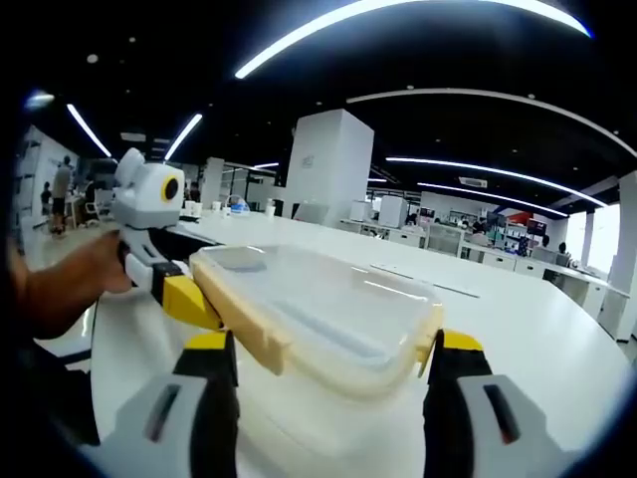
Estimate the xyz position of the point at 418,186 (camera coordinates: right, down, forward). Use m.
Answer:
(2.416, -1.498, 5.213)

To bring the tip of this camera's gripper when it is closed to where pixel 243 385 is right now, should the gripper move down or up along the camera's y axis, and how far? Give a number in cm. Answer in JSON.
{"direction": "down", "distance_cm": 5.5}

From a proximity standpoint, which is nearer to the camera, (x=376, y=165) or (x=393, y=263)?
(x=393, y=263)

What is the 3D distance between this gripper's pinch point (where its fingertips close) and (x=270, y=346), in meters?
0.060

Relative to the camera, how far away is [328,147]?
310.9 cm

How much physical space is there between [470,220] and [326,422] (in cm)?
617.5

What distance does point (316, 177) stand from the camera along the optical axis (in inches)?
128.60

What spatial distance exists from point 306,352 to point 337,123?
3502 mm

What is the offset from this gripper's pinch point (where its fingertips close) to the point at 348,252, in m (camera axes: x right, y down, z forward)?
(0.053, -0.020, 0.567)

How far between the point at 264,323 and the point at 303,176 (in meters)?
3.558

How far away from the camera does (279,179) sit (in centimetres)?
403.9

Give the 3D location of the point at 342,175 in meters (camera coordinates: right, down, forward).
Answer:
(0.214, -1.053, 3.231)

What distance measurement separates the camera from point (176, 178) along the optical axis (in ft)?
0.530

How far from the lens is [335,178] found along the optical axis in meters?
3.130

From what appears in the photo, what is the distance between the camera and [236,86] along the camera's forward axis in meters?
2.433

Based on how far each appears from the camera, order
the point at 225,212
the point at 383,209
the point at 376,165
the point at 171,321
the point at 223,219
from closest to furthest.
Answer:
the point at 171,321
the point at 223,219
the point at 225,212
the point at 383,209
the point at 376,165

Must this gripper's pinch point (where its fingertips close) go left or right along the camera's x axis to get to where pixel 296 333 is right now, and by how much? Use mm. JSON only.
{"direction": "left", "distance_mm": 26}

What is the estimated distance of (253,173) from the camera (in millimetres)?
5334

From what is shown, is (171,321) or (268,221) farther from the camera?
(268,221)

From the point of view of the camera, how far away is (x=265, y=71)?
6.938ft

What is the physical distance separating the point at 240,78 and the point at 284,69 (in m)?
0.619

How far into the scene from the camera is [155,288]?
104mm

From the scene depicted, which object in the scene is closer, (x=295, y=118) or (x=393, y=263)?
(x=393, y=263)

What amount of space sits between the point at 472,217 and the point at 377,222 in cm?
384.7

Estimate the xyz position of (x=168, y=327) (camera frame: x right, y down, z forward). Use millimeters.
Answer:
(-168, 89, 158)

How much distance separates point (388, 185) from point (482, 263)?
146.67 inches

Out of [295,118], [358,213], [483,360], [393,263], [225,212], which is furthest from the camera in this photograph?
[295,118]
